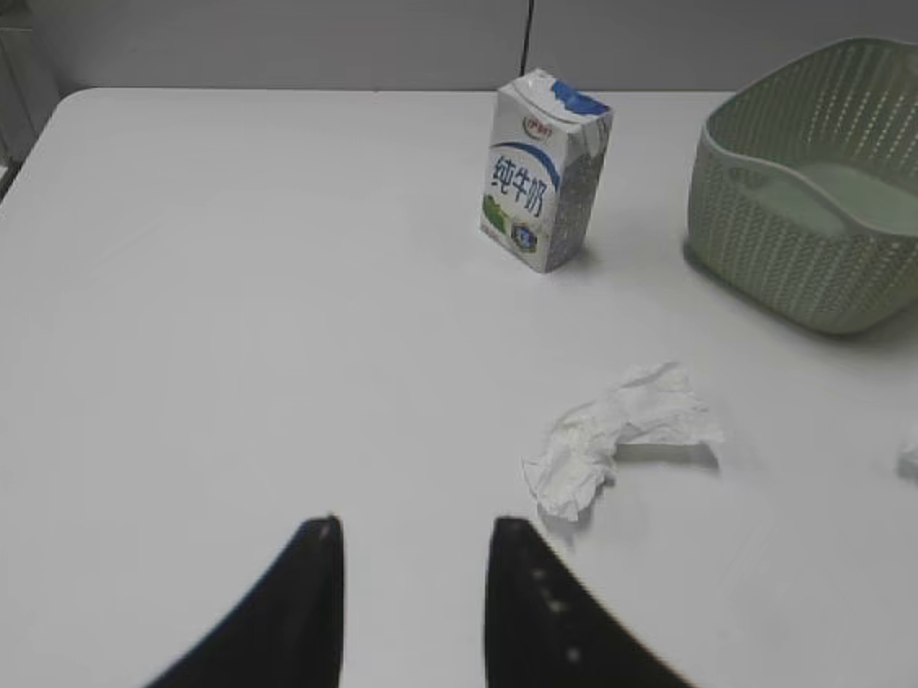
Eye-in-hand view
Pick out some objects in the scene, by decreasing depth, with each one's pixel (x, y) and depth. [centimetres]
1. white milk carton: [549, 140], 47.0 cm
2. green plastic basket: [804, 187], 43.3 cm
3. crumpled white tissue: [658, 404], 43.2 cm

